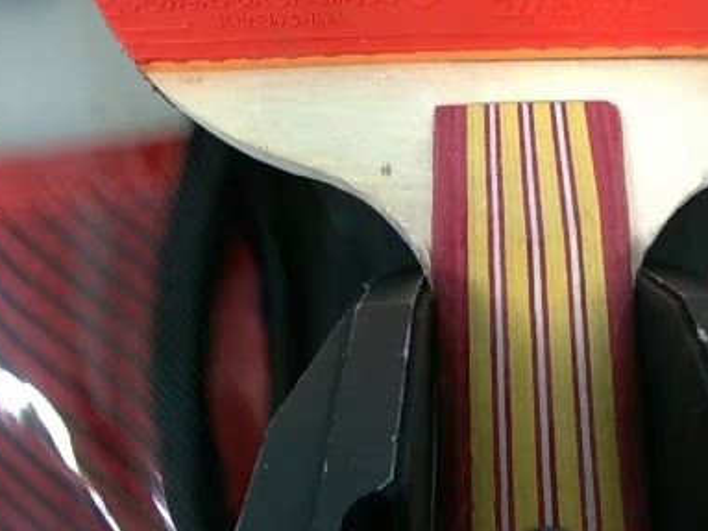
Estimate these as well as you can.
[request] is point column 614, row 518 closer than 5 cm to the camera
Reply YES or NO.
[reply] NO
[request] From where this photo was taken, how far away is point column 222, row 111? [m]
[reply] Approximately 0.101 m.
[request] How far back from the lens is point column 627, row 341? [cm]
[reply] 8.3 cm from the camera.
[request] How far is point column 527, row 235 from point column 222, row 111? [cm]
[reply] About 4.5 cm apart.
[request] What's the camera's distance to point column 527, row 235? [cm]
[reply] It's roughly 8.7 cm from the lens.
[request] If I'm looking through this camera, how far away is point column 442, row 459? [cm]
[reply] Point column 442, row 459 sits about 8.0 cm away.
